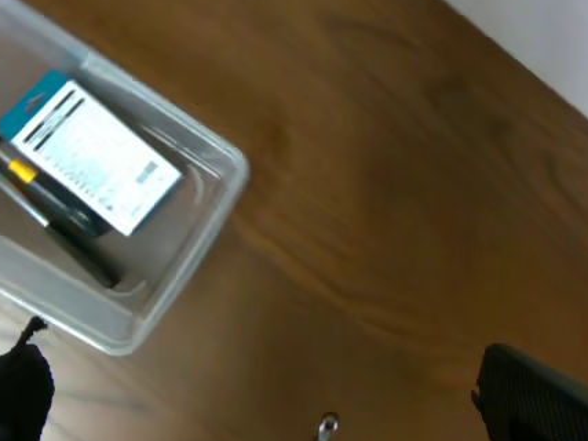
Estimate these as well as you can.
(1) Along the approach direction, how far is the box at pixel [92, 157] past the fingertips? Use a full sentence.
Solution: Counting only the direction the gripper points, the box at pixel [92, 157] is ahead of the jaw tips by 315 mm.
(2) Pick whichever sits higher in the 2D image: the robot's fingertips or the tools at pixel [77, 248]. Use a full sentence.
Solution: In the 2D image, the tools at pixel [77, 248] appears higher than the robot's fingertips.
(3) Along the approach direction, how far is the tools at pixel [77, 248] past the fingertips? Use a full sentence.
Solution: Counting only the direction the gripper points, the tools at pixel [77, 248] is ahead of the jaw tips by 289 mm.
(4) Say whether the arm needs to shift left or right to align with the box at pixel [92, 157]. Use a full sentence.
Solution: From the hand's current position, the box at pixel [92, 157] is to the left.
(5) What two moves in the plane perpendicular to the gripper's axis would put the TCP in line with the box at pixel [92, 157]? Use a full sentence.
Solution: The sideways and vertical offset from the gripper's axis to the box at pixel [92, 157] is 153 mm to the left and 47 mm down.
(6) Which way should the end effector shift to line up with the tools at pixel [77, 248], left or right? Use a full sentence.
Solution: With the gripper as reference, the tools at pixel [77, 248] sits to the left.
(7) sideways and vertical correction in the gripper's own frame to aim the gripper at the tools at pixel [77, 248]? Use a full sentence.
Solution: The in-plane displacement from the gripper axis to the tools at pixel [77, 248] amounts to 170 mm to the left and 126 mm down.
